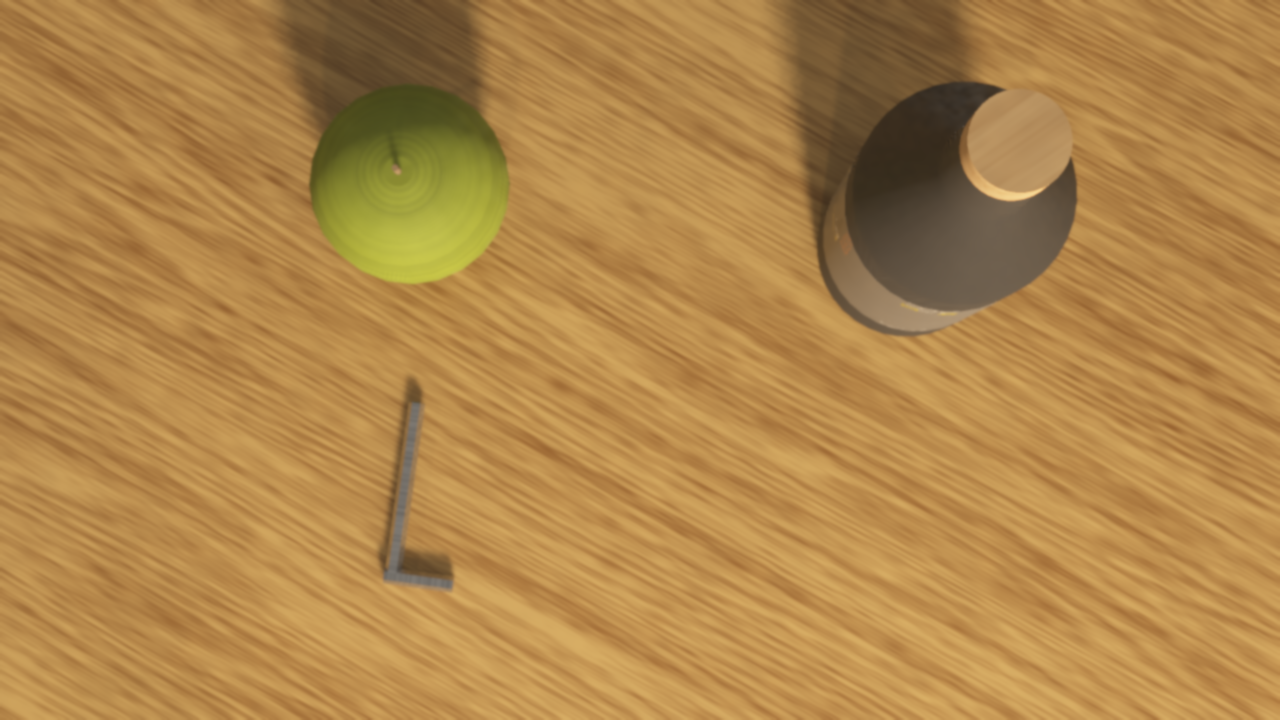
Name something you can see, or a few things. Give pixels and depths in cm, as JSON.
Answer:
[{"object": "bottle", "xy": [949, 207], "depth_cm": 67.9}]

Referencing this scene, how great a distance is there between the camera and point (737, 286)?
3.002 feet

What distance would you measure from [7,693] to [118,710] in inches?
1.89

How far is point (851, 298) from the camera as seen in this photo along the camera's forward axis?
85.9 cm

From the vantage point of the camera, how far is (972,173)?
622 millimetres

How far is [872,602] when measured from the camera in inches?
35.73

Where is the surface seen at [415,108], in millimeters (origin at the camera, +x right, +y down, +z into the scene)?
(-89, -100, 853)

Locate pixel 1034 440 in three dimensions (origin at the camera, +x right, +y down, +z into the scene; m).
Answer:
(0.167, 0.034, 0.910)

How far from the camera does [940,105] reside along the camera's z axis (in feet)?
2.322

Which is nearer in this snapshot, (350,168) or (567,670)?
(350,168)

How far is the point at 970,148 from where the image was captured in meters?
0.614

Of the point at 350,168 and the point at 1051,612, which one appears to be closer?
the point at 350,168

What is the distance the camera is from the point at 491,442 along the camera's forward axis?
0.913m

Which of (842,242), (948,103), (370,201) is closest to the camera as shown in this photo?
(948,103)

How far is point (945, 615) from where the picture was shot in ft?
2.975

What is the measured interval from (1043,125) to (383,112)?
32.4cm

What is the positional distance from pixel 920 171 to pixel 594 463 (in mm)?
271

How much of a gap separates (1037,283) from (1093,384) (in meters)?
0.049
